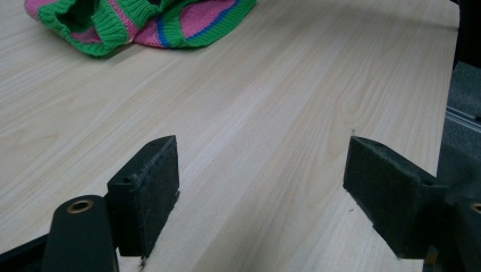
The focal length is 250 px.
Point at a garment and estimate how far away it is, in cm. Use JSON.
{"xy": [99, 25], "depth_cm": 21.0}
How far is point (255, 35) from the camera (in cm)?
25.9
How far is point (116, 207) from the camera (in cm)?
6.7
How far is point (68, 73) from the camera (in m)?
0.207
